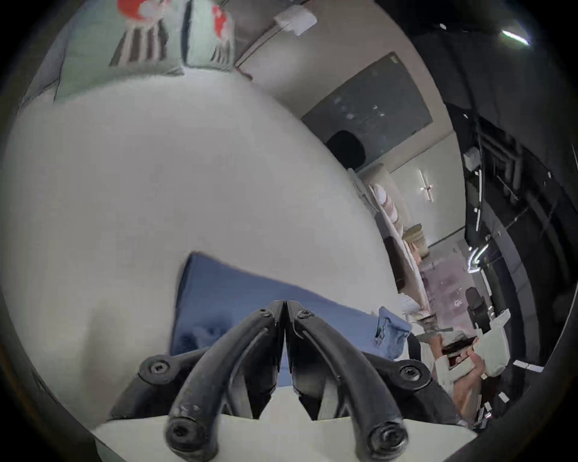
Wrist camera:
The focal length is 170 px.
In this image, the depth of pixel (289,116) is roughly 91.2 cm.
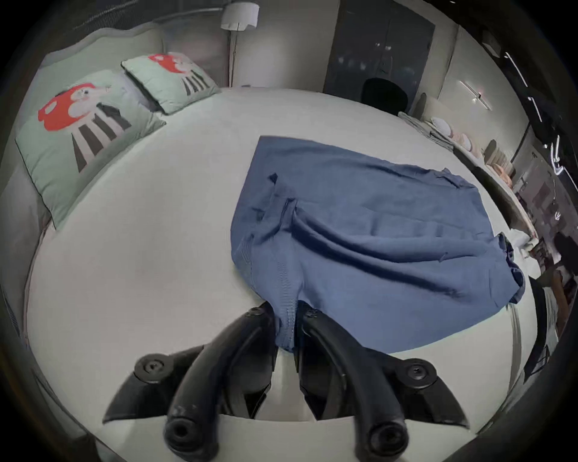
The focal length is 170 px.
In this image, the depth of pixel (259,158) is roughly 25.5 cm.
